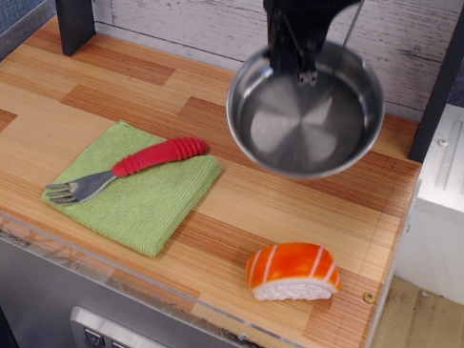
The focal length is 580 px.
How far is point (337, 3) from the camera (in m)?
0.341
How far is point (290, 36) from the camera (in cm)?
35.3
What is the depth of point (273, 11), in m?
0.374
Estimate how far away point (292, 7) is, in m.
0.342
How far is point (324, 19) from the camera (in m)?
0.337
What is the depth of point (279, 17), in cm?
37.9
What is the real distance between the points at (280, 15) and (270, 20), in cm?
0.7
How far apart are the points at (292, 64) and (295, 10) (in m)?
0.053
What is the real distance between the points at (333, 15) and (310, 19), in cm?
1.4
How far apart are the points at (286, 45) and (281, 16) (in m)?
0.029
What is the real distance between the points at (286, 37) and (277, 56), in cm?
1.8
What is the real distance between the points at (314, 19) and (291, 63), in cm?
5.4
